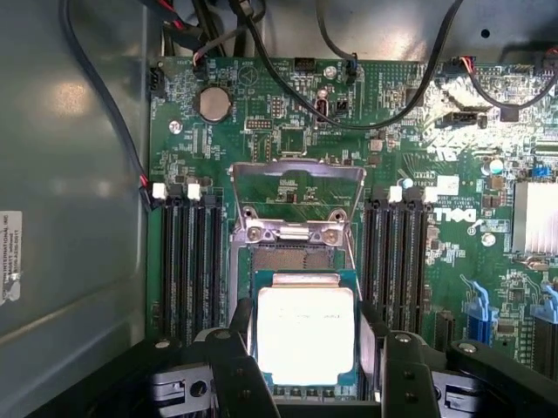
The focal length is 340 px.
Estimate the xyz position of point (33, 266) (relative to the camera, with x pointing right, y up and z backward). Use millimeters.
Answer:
(-89, -20, -123)

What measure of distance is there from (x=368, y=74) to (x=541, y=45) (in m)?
0.12

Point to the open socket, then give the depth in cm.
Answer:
(293, 258), 20.8 cm

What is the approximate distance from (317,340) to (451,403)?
0.171 ft

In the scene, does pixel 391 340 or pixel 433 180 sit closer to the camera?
pixel 391 340

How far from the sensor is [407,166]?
8.28 inches

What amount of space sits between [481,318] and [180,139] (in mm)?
210

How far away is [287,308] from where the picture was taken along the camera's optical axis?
13.6 centimetres

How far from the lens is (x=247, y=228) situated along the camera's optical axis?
208mm

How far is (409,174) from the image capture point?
211 mm

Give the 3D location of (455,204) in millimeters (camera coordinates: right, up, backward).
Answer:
(109, 5, -210)

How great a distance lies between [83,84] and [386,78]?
16.5cm

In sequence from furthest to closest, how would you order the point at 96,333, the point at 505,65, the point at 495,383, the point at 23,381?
the point at 505,65
the point at 96,333
the point at 23,381
the point at 495,383

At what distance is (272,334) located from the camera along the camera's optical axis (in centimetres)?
13.6

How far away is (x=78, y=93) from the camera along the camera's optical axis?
0.480ft

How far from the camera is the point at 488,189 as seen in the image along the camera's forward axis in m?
0.21

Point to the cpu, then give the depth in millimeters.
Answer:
(306, 335), 135 millimeters

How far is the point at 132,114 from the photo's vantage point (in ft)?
0.65

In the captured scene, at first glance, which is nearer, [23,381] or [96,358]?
[23,381]
